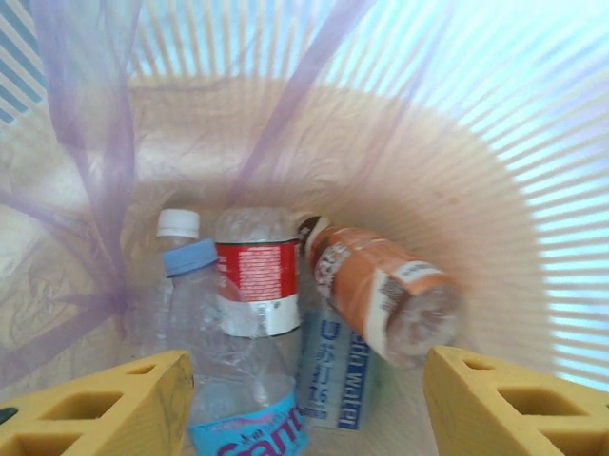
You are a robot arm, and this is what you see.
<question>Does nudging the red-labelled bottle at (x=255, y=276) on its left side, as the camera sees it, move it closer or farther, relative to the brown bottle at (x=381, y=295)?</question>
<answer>closer</answer>
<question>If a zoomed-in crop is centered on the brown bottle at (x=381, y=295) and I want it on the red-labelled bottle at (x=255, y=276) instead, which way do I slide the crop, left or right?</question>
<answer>left</answer>
